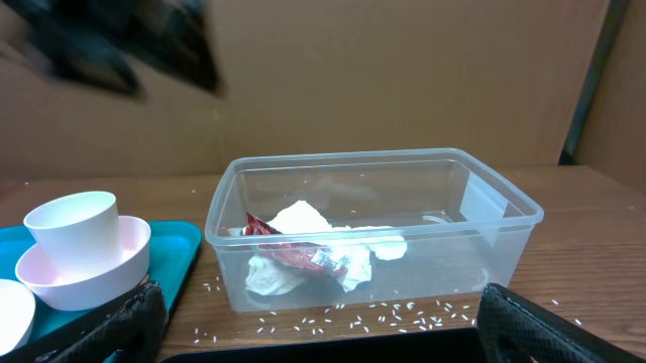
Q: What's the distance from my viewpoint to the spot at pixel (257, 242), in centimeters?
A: I'd say 27.8 centimeters.
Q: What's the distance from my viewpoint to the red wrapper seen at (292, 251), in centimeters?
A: I'd say 28.9 centimeters.
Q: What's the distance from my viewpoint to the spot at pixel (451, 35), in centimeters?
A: I'd say 54.4 centimeters.
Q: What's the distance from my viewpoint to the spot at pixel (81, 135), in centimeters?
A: I'd say 59.8 centimeters.
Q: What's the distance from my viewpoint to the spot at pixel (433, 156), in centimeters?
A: I'd say 45.2 centimeters.
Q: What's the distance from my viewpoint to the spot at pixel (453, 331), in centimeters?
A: I'd say 25.9 centimeters.
